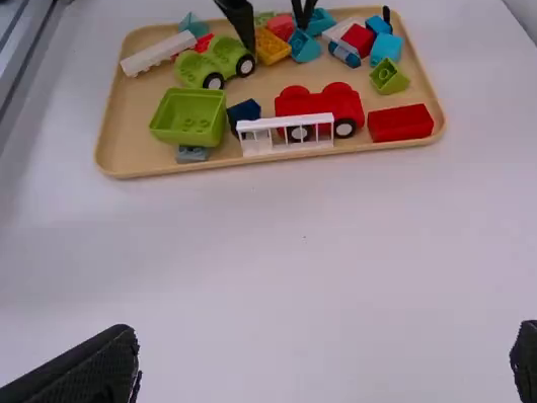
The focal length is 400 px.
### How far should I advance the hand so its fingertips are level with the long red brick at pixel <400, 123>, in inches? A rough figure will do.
14in

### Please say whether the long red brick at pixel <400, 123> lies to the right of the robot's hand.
Yes

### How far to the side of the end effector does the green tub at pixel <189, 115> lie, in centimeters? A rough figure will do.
15cm to the left

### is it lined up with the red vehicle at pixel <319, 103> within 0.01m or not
No

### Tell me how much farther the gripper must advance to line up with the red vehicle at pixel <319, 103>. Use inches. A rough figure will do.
14in

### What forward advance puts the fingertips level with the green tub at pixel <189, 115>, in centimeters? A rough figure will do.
35cm

